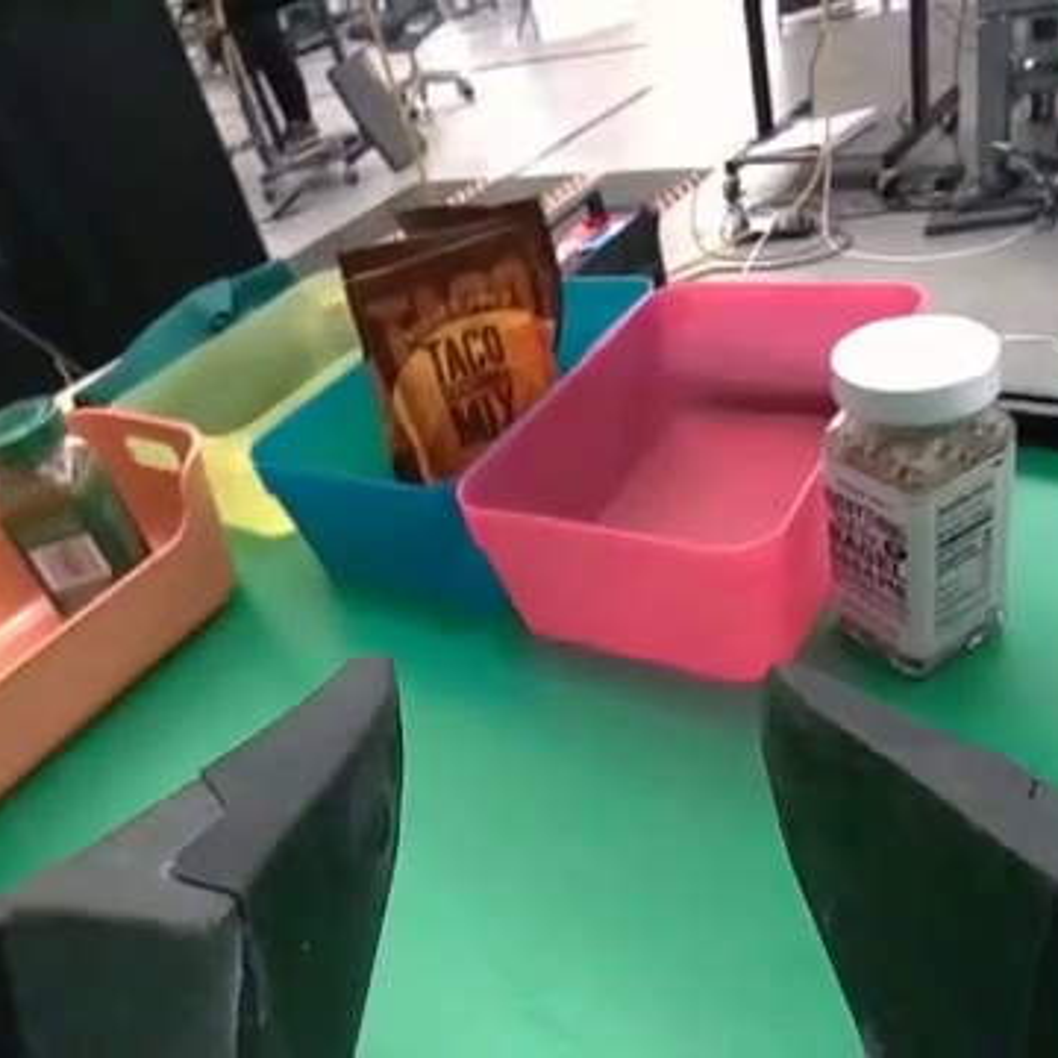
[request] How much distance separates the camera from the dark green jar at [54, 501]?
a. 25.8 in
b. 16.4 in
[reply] b
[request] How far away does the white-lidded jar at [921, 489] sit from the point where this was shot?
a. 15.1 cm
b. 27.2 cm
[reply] b
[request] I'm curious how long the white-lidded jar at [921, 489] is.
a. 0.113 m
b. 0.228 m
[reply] a
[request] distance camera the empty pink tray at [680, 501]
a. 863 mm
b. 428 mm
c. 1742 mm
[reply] b
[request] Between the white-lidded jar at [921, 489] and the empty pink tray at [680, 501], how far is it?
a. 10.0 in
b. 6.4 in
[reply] b
